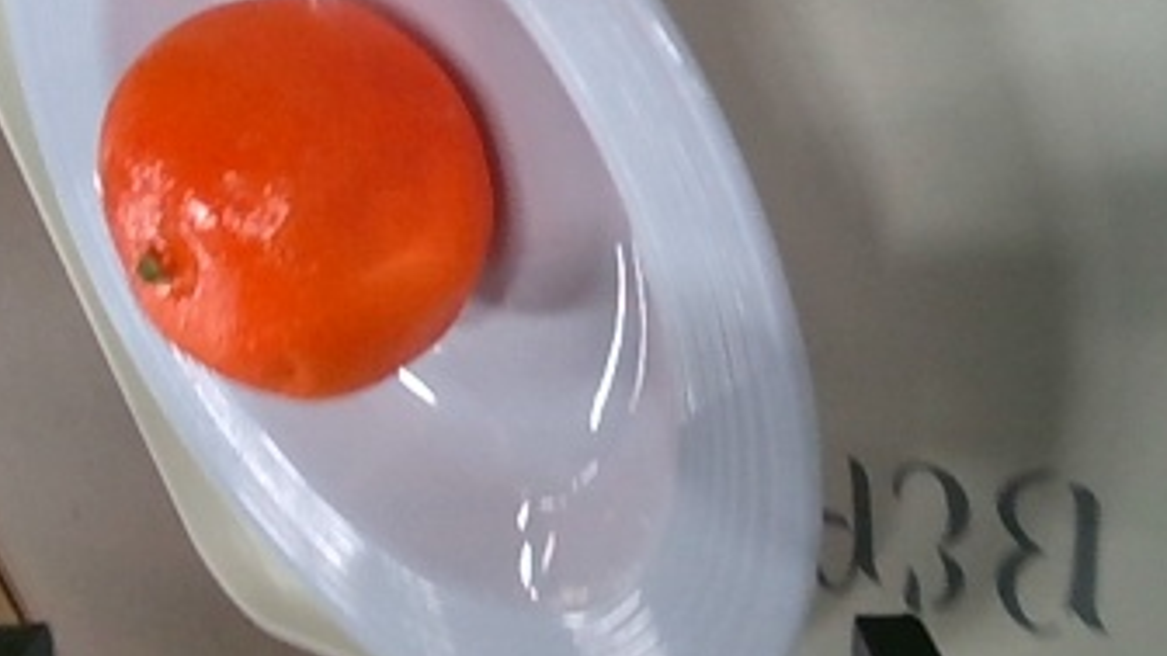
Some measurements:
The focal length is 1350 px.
**From the camera's view, to reach the orange at <296, 168>, which way must the plate at <557, 522> travel horizontally?**
Left.

**So the gripper opens to 10 cm. Is the orange at <296, 168> narrow enough for it?**
Yes.

**Which way in the image, up or down, should the robot move the plate at <557, 522> to put it at the orange at <296, 168>?**
Up.

